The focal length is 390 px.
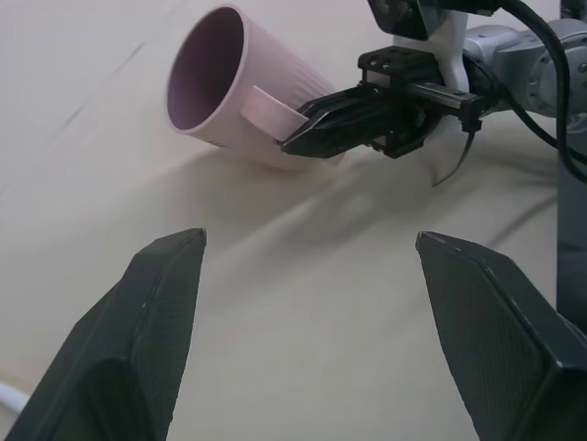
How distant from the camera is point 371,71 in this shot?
24.5 centimetres

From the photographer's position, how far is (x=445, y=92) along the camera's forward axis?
223 millimetres

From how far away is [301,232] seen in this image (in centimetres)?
27.4

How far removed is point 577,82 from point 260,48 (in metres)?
0.21

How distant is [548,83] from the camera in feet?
0.85

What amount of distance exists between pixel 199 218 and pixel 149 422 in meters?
0.22

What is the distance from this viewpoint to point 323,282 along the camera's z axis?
255mm

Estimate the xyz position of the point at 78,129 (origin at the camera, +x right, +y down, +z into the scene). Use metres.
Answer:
(-0.186, -0.079, 0.331)

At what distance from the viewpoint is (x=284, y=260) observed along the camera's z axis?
263mm

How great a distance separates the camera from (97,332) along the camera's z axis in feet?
0.20

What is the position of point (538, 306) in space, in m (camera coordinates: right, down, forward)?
(0.041, 0.014, 0.065)

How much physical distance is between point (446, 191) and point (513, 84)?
8.4 cm

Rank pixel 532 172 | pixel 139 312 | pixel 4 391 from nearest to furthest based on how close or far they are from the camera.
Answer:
pixel 139 312 → pixel 4 391 → pixel 532 172

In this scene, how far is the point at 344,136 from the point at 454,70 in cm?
7.9

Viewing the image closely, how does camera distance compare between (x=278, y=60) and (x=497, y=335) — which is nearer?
(x=497, y=335)

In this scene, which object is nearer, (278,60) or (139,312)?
(139,312)

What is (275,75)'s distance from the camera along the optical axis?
233mm

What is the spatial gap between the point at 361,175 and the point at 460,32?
0.376 ft

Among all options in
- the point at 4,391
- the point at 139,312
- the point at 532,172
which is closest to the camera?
the point at 139,312

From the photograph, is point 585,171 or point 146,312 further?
point 585,171

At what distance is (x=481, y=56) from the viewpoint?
0.25 m

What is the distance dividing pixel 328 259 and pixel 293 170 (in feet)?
0.26

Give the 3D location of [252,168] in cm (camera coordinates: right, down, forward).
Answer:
(-3.2, -4.0, 30.4)
